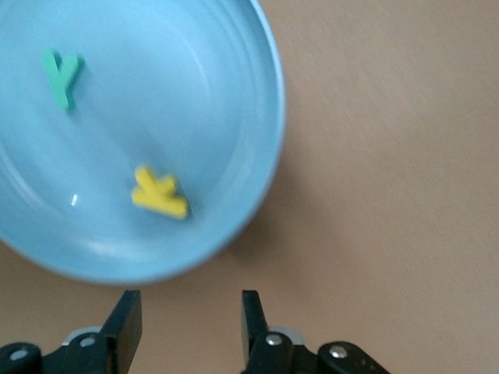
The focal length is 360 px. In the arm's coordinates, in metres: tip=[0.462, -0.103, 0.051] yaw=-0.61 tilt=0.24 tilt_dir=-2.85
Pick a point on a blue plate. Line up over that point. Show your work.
Blue plate: pixel (177, 90)
Going straight down, the gripper lands at: (210, 247)
Offset right in the image ≈ -0.015 m
Offset up in the image ≈ 0.095 m
Image right, in the arm's axes = (cos(yaw), sin(yaw)) = (cos(-0.61), sin(-0.61)) = (0.820, -0.573)
Image up, in the arm's axes = (-sin(yaw), cos(yaw)) = (0.573, 0.820)
Move = offset right × image right + offset up × image up = -0.015 × (0.820, -0.573) + 0.095 × (0.573, 0.820) = (0.042, 0.086) m
Target = tip + move = (0.462, -0.103) + (0.042, 0.086) = (0.504, -0.017) m
Length of the move = √(0.042² + 0.086²) = 0.096 m
Lined up already (within 0.02 m)? 0.096 ≥ 0.02, so no
